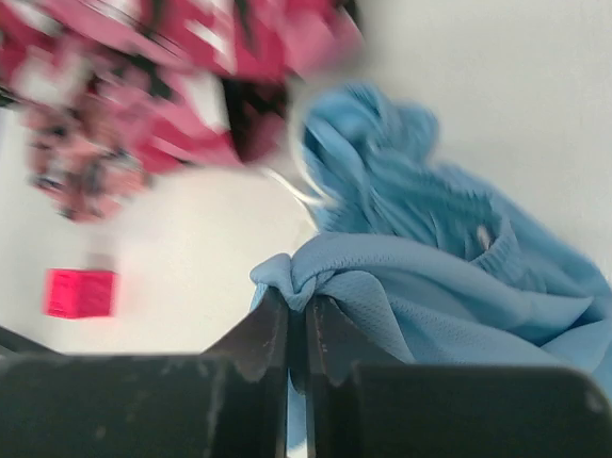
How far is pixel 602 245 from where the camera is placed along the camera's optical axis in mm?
281

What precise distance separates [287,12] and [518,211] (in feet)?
0.71

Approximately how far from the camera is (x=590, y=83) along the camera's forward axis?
0.30 meters

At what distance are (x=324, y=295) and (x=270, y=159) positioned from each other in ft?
1.02

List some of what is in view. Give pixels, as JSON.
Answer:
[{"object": "plain light-blue soft cloth", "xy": [440, 260]}]

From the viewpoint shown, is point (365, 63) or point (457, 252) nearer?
point (457, 252)

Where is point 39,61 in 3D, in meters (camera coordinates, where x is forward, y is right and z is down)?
(0.407, -0.263, -0.166)

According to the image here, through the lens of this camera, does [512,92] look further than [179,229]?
No

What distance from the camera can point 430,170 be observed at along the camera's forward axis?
0.31 meters

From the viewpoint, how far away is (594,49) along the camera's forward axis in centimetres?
29.8

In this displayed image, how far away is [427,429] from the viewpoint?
0.03 m

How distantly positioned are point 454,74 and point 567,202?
5.31 inches

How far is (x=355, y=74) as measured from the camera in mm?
384

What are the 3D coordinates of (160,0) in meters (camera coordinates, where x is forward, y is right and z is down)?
(0.317, -0.112, -0.175)

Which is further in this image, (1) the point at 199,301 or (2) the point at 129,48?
(1) the point at 199,301

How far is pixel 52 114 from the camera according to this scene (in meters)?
0.49

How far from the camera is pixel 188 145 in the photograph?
0.35 m

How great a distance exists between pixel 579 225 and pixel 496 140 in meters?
0.09
